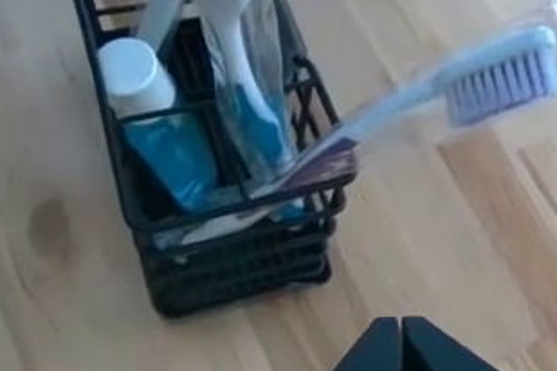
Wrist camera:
To bring the white cap @ (137, 81) over to the small blue bottle @ (166, 139), does the robot need to move it down or up in the image? down
To be centred horizontally in the shot, must the white cap @ (137, 81) move to the right or to the left? right
The white cap @ (137, 81) wider than 0.76 cm? Answer yes or no. yes
